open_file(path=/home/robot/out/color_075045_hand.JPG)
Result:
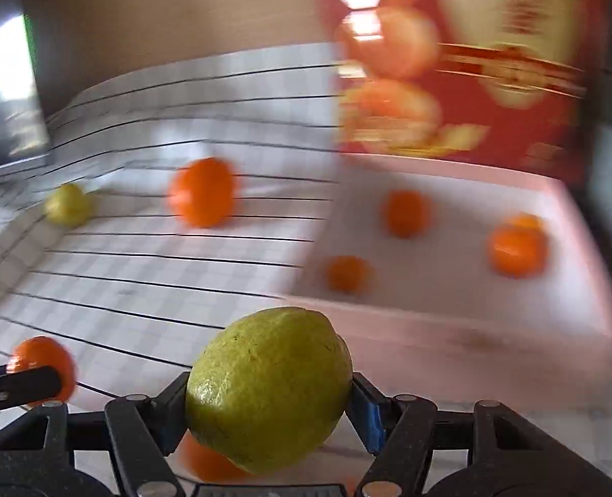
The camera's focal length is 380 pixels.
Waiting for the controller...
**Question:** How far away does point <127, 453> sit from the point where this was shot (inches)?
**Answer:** 2.3

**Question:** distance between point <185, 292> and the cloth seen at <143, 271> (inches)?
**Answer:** 2.6

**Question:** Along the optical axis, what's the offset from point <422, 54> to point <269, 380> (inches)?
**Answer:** -7.6

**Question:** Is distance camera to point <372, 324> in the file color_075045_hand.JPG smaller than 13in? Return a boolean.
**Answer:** true

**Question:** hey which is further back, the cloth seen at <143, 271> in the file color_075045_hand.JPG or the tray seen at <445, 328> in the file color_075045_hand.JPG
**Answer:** cloth

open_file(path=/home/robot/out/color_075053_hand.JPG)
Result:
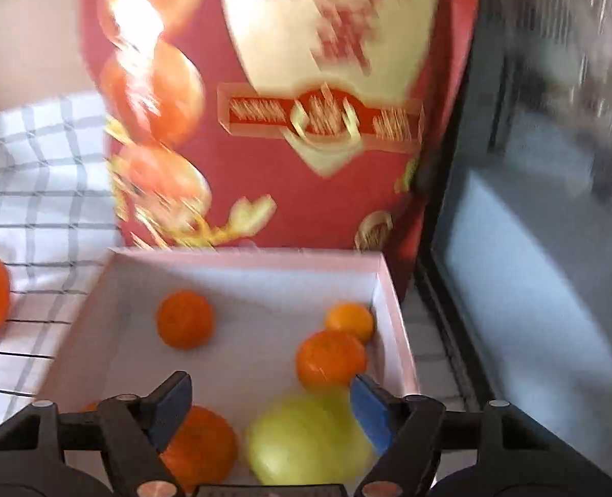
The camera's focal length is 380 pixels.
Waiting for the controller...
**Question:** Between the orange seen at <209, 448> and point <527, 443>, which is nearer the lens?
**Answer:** point <527, 443>

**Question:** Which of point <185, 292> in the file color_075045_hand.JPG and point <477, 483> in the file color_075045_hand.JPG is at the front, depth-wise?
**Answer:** point <477, 483> in the file color_075045_hand.JPG

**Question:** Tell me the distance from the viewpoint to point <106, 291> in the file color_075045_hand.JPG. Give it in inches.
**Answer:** 12.9

